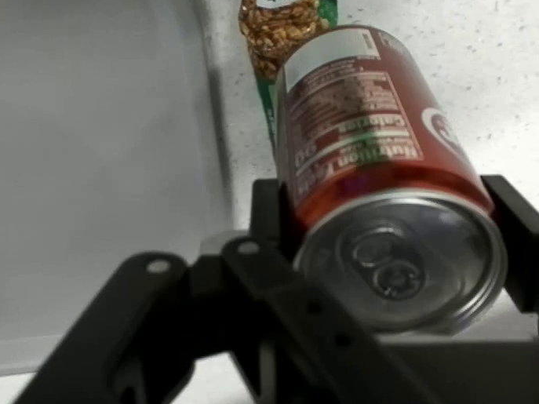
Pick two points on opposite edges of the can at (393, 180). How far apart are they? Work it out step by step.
True size ≈ 5.0 cm
Edges: (296, 233), (459, 144)
Size in the image = √((459 − 296)² + (233 − 144)²) = 186 px
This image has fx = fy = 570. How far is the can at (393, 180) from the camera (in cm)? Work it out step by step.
Depth = focal length × true size / size in the image = 570 × 5.0 / 186 = 15.3 cm
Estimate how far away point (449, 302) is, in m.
0.149
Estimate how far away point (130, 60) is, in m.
0.276
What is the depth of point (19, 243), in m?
0.343
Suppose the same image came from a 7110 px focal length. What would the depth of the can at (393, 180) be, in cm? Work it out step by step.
Depth = focal length × true size / size in the image = 7110 × 5.0 / 186 = 191.1 cm
